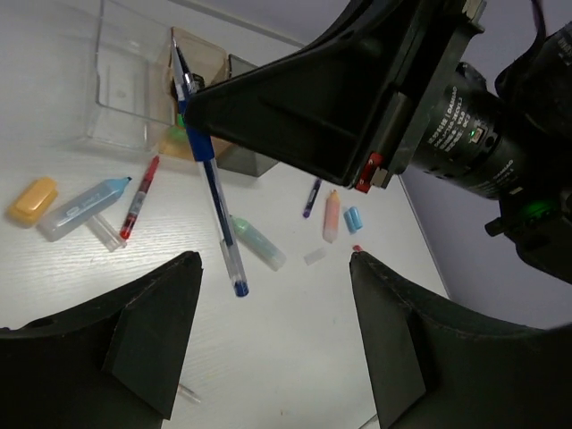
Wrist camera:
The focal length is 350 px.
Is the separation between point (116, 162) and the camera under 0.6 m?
Yes.
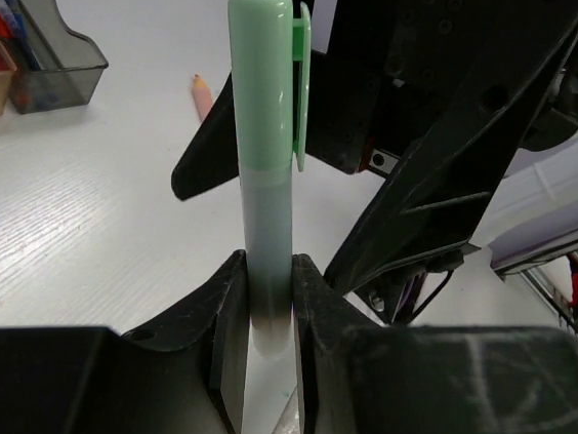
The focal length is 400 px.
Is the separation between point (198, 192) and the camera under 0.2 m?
Yes.
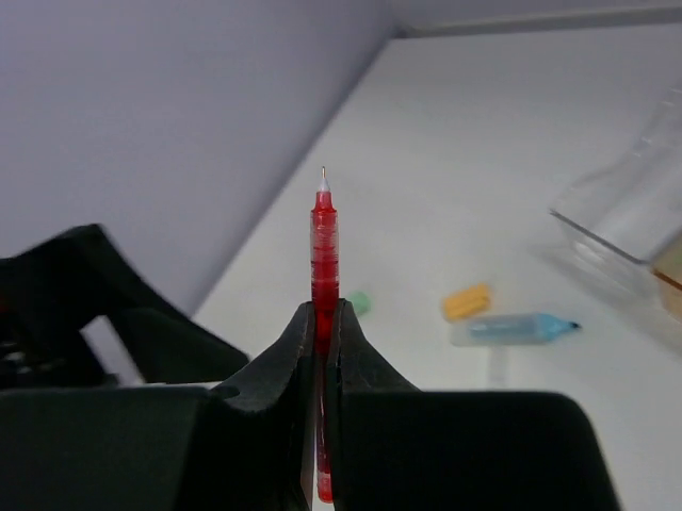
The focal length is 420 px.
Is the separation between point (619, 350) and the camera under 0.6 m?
Yes.
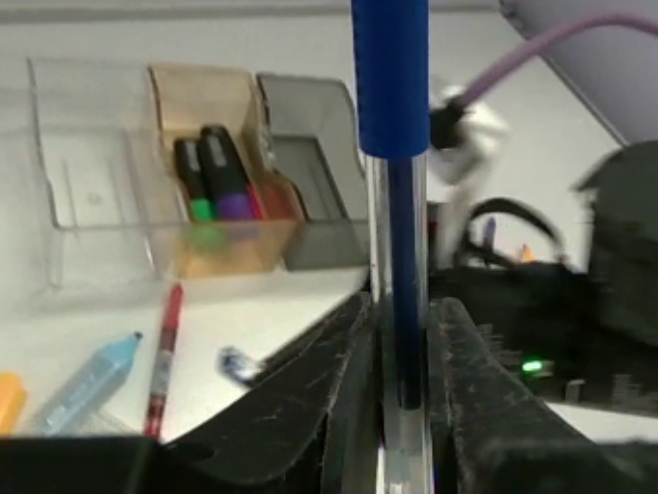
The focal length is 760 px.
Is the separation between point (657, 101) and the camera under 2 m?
Yes.
